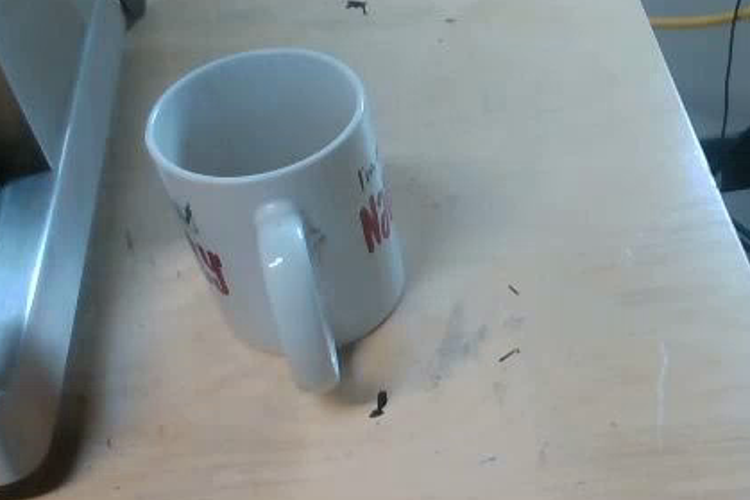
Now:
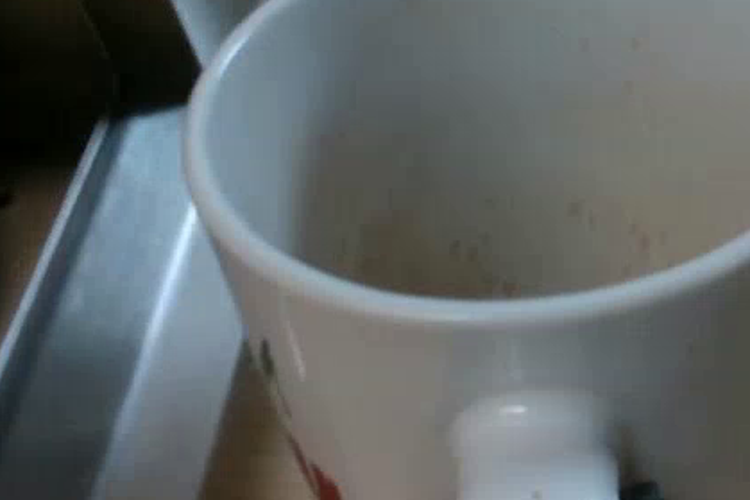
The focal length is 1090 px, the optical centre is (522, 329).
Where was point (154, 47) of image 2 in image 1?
[18, 143]
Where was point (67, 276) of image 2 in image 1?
out of view
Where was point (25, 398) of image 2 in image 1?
out of view
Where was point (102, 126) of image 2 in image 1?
out of view
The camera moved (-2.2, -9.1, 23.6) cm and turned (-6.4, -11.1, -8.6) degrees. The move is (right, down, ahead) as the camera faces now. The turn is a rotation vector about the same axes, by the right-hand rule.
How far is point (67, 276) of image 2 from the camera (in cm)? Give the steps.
Same point in image 1: out of view, so can't triangulate
Depth: about 21.2 cm
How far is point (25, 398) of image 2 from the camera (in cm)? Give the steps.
Same point in image 1: out of view, so can't triangulate
Depth: about 19.6 cm
